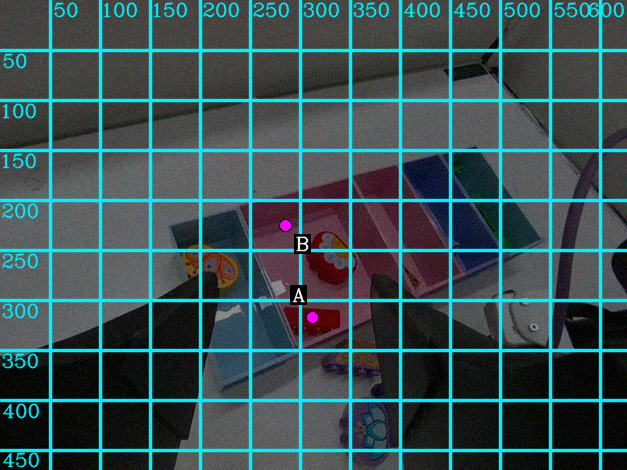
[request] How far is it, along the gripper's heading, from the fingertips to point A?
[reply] 11.8 cm.
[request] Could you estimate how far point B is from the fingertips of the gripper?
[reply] 35.5 cm.
